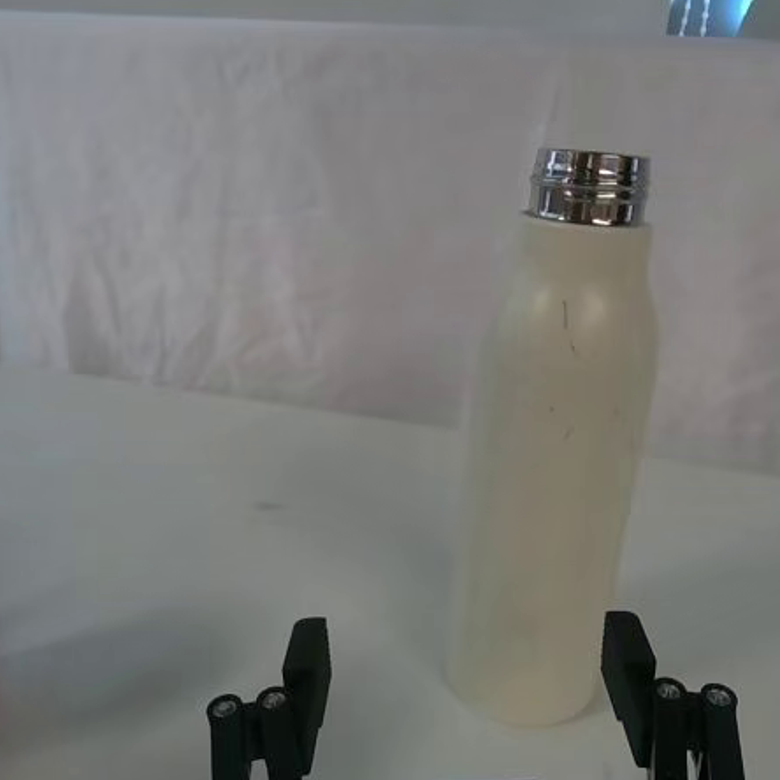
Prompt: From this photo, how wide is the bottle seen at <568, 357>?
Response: 6.3 cm

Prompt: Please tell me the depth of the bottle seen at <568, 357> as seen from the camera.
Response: 22.3 cm

